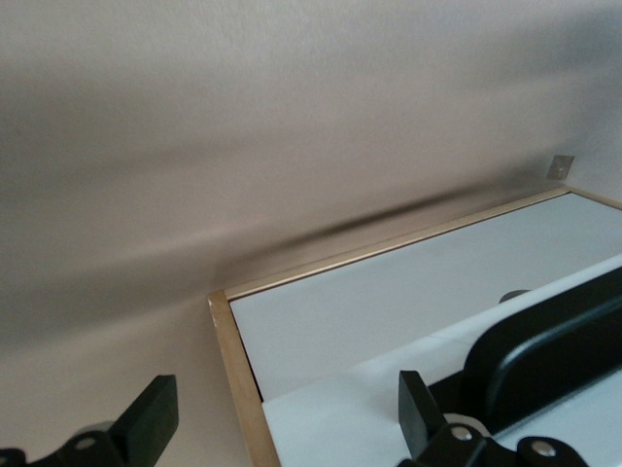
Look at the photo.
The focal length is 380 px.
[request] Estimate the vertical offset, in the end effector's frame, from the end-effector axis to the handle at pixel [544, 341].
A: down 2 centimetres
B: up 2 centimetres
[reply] B
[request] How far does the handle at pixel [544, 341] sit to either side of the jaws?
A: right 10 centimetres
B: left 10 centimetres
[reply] A
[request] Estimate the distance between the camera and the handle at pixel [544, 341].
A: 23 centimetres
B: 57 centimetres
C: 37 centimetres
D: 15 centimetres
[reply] D
